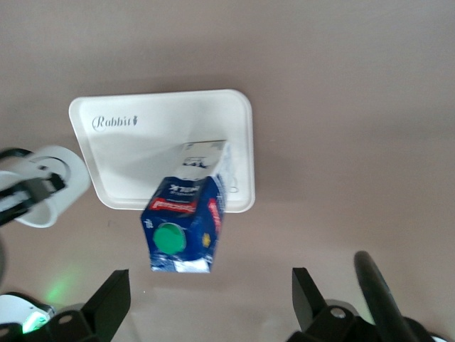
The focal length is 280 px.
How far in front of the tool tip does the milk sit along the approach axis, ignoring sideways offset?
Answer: 11.5 cm.
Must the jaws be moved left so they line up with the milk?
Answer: Yes.
